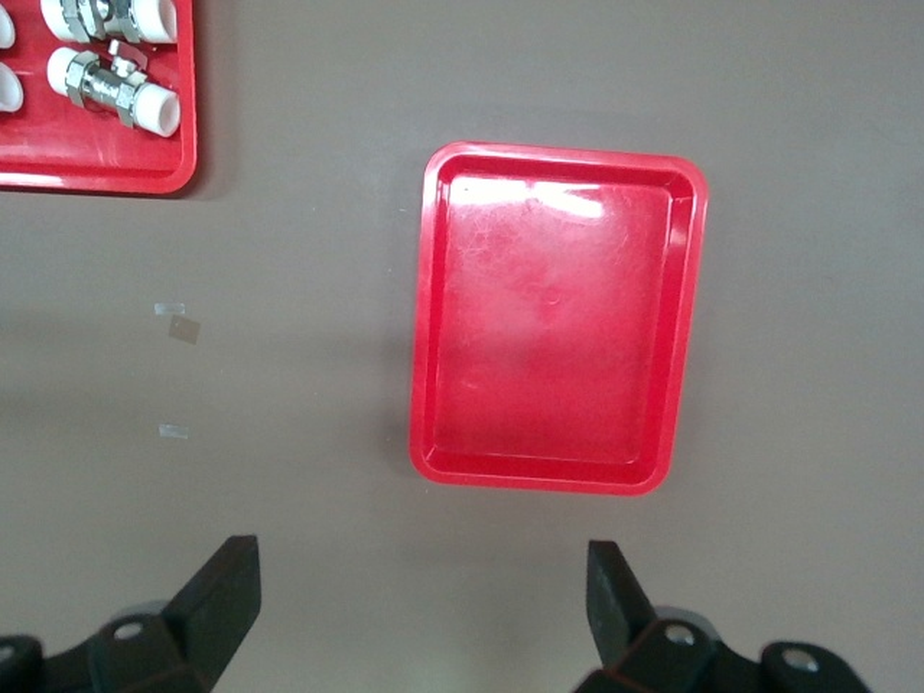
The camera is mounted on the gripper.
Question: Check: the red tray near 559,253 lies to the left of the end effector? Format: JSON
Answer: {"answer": false}

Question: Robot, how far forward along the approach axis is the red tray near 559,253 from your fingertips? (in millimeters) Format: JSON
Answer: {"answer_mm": 403}

